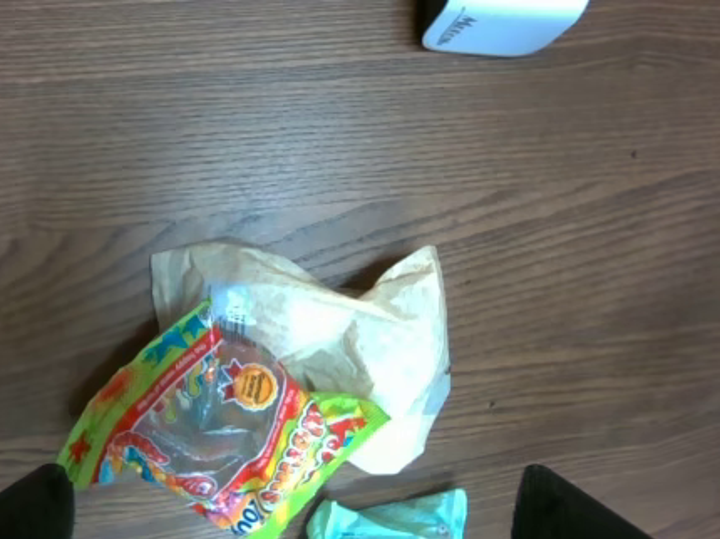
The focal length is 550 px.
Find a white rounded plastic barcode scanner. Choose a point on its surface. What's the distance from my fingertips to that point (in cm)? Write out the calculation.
Where the fingertips would meet: pixel (279, 495), depth ≈ 9.5 cm
White rounded plastic barcode scanner: pixel (496, 27), depth ≈ 33.3 cm
Ahead = object depth - fingertip depth = 33.3 - 9.5 = 23.8 cm
Right of the fingertips ≈ 13.1 cm
Down from the fingertips ≈ -20.4 cm
Straight-line distance = √(ahead² + right² + down²) = √(23.8² + 13.1² + (-20.4)²) = 34.0 cm
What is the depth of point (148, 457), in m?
0.297
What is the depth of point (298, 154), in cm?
35.6
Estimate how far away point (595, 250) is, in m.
0.406
